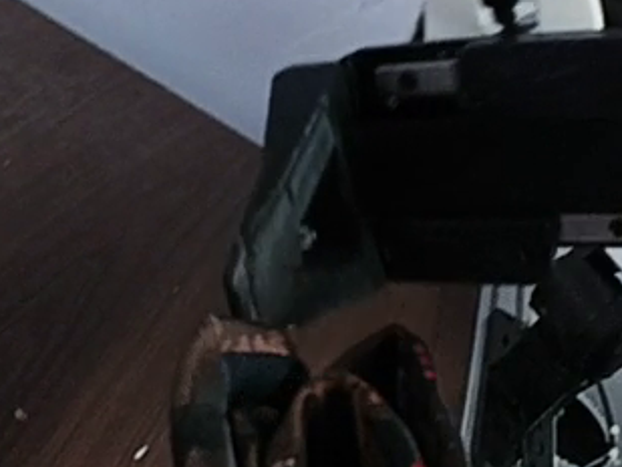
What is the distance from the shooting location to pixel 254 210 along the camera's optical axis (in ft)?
0.446

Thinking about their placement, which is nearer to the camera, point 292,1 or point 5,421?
point 5,421

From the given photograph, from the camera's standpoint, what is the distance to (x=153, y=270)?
46.6 cm

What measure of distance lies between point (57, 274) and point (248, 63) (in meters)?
0.367

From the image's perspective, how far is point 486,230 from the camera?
0.599ft

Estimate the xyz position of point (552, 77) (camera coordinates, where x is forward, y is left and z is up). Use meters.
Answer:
(0.157, -0.060, 0.038)

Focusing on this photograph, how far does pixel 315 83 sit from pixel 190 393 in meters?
0.096

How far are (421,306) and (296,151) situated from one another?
1.469 ft

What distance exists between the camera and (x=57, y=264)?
0.425 m

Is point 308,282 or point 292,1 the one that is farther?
point 292,1

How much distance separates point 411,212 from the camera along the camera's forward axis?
19.2 centimetres

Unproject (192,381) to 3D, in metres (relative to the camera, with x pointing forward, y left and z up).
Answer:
(0.096, 0.017, -0.022)

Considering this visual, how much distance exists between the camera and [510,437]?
479mm

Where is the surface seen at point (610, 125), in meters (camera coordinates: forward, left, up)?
(0.158, -0.075, 0.027)

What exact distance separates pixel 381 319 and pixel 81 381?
25.5 cm

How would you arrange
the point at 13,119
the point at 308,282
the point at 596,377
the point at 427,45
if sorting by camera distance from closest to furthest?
the point at 308,282, the point at 427,45, the point at 596,377, the point at 13,119

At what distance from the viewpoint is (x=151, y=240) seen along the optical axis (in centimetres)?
48.8

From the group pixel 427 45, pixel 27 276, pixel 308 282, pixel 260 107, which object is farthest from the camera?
pixel 260 107

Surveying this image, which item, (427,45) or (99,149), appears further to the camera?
(99,149)

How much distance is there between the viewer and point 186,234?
1.675ft

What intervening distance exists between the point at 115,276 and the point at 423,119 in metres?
0.315

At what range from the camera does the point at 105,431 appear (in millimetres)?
352

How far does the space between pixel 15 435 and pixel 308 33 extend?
0.491 m
